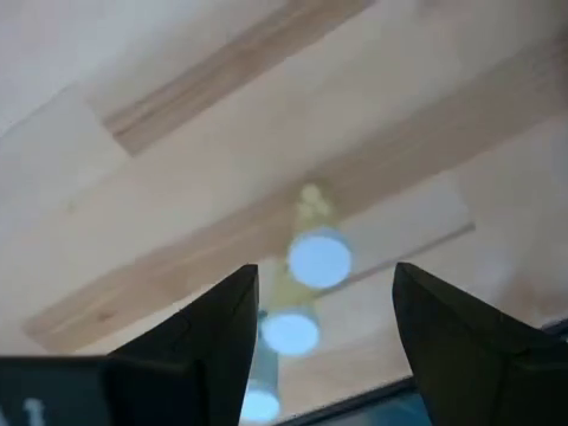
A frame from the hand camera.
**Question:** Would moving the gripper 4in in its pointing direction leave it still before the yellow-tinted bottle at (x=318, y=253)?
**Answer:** No.

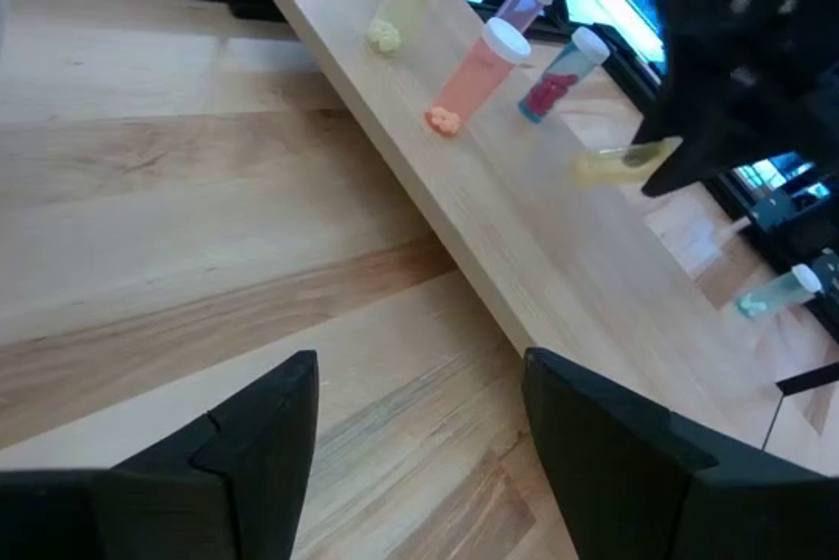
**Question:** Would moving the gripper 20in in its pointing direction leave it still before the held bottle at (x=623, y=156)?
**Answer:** No.

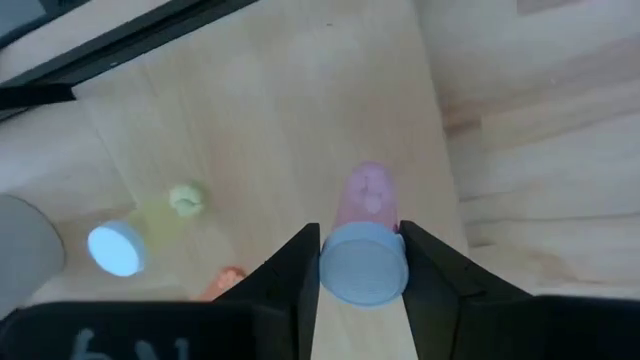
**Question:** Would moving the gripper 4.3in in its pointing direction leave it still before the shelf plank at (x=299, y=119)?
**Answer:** No.

